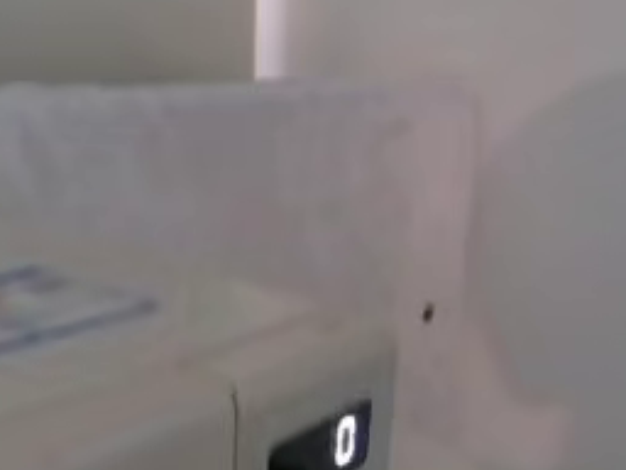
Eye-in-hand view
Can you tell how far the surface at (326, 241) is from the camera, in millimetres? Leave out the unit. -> 796
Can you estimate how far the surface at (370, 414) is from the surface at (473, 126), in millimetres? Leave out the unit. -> 675
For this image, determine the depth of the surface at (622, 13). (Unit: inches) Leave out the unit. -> 34.2
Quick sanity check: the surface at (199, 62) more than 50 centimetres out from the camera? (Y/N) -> Y.
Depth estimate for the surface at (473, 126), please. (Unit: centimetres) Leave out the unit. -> 94.8
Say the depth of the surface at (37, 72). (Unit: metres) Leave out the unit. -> 0.737
